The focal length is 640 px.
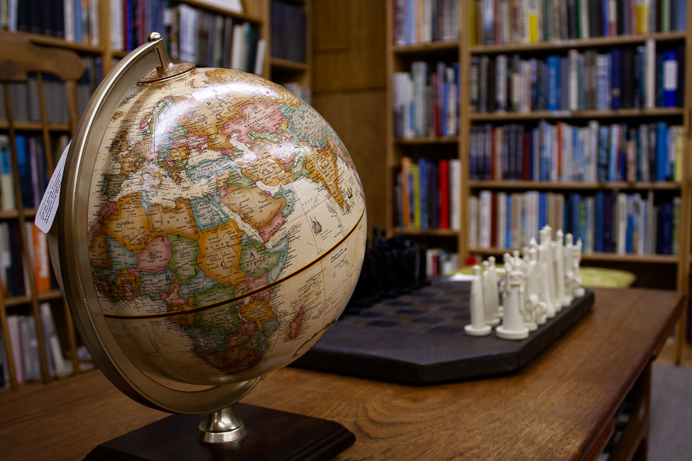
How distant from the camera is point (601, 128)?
3572mm

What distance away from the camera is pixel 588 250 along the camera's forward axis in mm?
3698

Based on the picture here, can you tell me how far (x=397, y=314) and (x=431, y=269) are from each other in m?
2.60

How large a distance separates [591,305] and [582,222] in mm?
2097

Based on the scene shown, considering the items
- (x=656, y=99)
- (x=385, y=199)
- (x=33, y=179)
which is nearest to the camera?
(x=33, y=179)

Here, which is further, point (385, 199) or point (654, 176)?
point (385, 199)

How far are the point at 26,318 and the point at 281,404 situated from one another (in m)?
2.33

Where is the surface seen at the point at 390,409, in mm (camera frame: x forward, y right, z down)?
(1013, 70, 285)

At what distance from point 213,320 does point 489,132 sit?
3381 millimetres

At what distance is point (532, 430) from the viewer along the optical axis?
2.94 feet

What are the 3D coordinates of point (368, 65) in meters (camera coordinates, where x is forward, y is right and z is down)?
(4.51, 0.16, -1.15)

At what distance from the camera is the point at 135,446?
2.70 ft

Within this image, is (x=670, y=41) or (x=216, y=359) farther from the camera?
(x=670, y=41)

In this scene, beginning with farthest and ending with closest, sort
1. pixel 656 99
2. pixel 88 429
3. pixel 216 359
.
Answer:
pixel 656 99 → pixel 88 429 → pixel 216 359

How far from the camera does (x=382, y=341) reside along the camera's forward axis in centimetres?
125

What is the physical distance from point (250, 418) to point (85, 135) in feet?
1.50

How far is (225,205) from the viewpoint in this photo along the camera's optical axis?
2.25 feet

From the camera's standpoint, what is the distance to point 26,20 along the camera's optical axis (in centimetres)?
291

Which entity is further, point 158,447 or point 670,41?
point 670,41

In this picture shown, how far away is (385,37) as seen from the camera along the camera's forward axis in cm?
443

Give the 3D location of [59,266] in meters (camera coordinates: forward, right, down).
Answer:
(0.70, -0.31, 0.04)

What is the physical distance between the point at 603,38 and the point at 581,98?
0.34 meters

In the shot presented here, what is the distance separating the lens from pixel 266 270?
707mm
